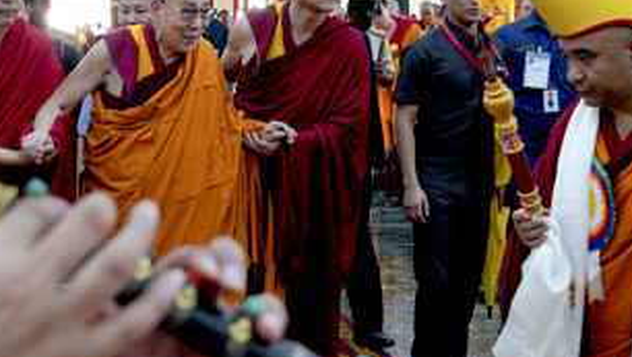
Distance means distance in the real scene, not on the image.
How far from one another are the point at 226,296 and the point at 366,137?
3.27 metres

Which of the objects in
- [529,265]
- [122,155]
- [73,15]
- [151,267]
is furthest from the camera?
[73,15]

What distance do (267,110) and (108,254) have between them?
3.38 meters

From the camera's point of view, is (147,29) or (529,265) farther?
(147,29)

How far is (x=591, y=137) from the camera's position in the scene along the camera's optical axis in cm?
240

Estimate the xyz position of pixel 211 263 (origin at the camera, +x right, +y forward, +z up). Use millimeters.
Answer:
(-67, 702, -55)

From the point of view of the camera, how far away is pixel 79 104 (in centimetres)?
381

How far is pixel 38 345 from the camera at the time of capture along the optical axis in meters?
0.59

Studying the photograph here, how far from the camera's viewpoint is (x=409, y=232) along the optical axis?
718 cm

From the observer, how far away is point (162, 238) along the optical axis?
357 cm

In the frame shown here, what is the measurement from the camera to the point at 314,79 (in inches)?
154

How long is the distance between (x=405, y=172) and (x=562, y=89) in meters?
0.73

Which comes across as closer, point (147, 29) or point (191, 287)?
point (191, 287)

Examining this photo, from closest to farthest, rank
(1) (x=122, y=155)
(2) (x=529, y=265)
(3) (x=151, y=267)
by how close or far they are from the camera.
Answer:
(3) (x=151, y=267), (2) (x=529, y=265), (1) (x=122, y=155)

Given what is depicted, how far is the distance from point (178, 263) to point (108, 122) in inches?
116

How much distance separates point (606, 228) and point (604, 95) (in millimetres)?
289

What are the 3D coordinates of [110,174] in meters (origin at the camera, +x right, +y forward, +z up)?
(-0.68, 3.58, 0.01)

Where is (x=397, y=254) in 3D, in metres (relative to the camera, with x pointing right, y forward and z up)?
(0.49, 6.50, -0.46)

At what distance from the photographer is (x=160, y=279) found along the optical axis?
65cm

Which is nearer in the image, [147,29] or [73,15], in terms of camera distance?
[147,29]

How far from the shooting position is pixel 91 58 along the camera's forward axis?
3607 mm

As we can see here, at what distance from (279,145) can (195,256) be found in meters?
3.09

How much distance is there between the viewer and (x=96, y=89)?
368 cm
